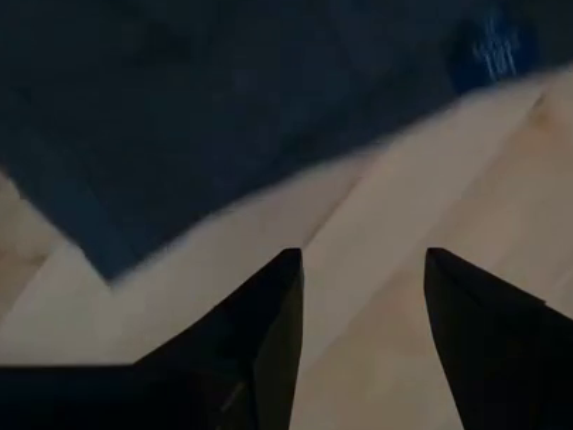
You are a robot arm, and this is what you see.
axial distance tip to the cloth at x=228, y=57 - 3.7 inches
